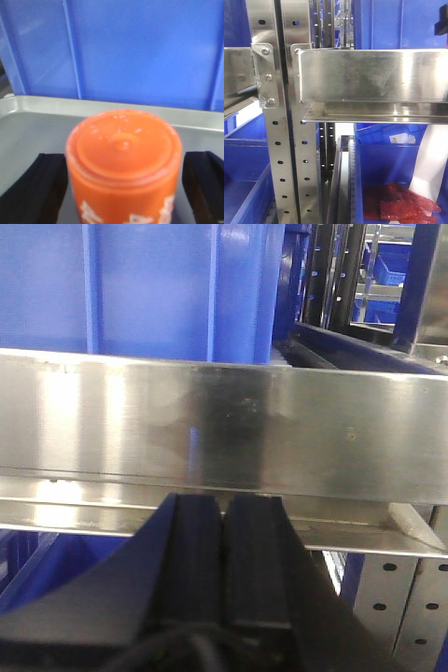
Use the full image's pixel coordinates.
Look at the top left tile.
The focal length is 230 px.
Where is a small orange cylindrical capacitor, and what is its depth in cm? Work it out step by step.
Pixel: (124, 159)
Edge pixels: (67, 166), (180, 166)
Size in the image = 180 − 67 = 113 px
True size ≈ 4.3 cm
Depth = focal length × true size ÷ size in the image = 230 × 4.3 ÷ 113 = 8.8 cm
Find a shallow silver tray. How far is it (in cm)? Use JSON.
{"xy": [29, 121], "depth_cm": 25.0}
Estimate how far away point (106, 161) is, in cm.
8.6
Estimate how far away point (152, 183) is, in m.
0.082
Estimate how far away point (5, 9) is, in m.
0.223
